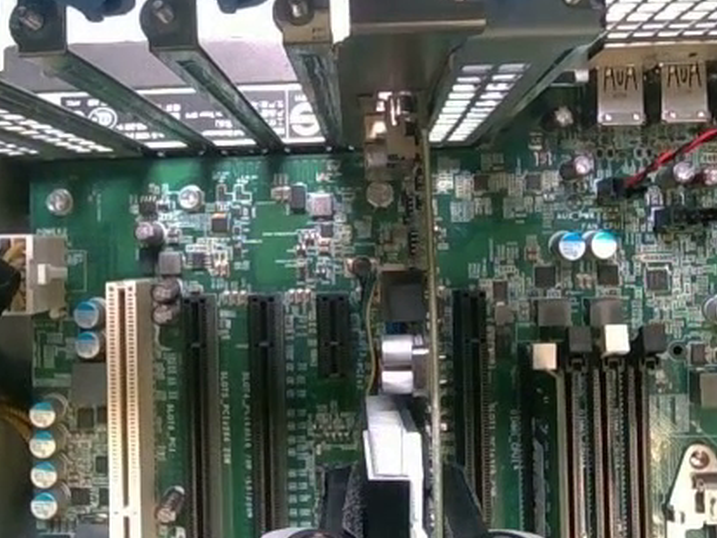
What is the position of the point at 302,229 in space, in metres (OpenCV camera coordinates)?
(-0.017, -0.012, 0.211)

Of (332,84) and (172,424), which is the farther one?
(172,424)

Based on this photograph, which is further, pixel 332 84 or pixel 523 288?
pixel 523 288

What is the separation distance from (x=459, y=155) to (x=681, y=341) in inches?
3.44

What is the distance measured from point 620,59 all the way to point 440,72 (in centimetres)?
9.0

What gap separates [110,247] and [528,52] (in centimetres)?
15.1

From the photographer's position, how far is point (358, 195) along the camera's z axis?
0.211 meters

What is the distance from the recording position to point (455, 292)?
20.6cm

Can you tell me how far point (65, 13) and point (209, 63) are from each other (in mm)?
23

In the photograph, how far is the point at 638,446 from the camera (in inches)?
8.19

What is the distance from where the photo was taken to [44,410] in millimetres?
206

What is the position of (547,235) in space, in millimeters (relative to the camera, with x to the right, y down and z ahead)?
(58, -11, 210)

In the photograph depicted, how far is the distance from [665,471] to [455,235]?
0.311 ft

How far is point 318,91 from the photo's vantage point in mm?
132

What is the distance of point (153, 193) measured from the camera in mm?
212

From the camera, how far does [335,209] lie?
211 mm

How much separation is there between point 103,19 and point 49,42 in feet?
0.039

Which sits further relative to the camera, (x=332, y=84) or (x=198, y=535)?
(x=198, y=535)

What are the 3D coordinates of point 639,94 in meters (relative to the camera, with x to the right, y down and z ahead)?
(0.079, -0.049, 0.192)

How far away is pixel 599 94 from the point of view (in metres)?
0.192

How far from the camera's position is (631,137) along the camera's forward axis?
0.208 metres
